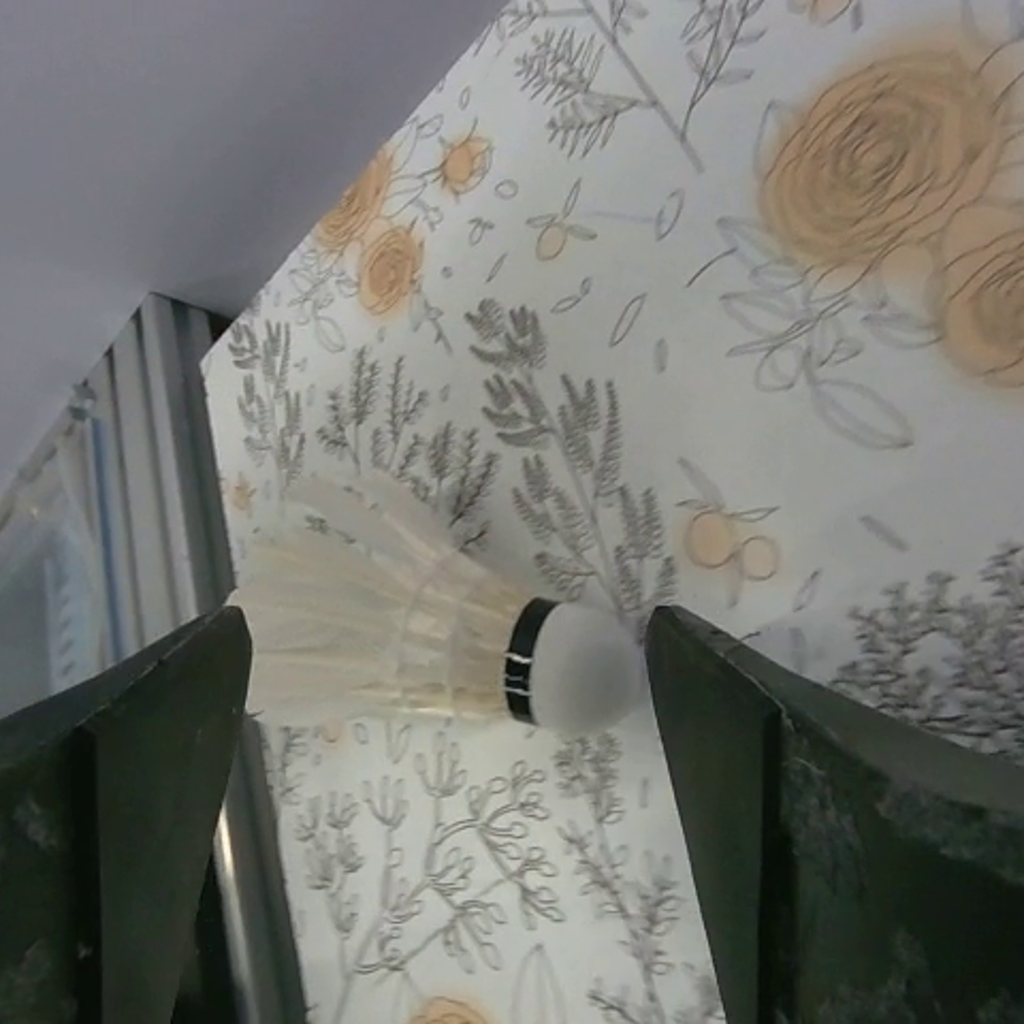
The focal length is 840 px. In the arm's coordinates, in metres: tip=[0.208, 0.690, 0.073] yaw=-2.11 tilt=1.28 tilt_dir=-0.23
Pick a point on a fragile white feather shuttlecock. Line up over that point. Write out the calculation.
Fragile white feather shuttlecock: pixel (370, 617)
Where the gripper would land: (525, 641)
Error right in the image ≈ -0.028 m
Error up in the image ≈ 0.006 m
Image right, in the arm's axes = (cos(yaw), sin(yaw)) = (cos(-2.11), sin(-2.11)) = (-0.513, -0.858)
Image up, in the arm's axes = (-sin(yaw), cos(yaw)) = (0.858, -0.513)
Move = error right × image right + error up × image up = -0.028 × (-0.513, -0.858) + 0.006 × (0.858, -0.513) = (0.020, 0.021) m
Target = tip + move = (0.208, 0.690) + (0.020, 0.021) = (0.228, 0.711) m
Length of the move = √(0.020² + 0.021²) = 0.029 m
Lined up before the move (within 0.02 m)? 0.029 ≥ 0.02, so no
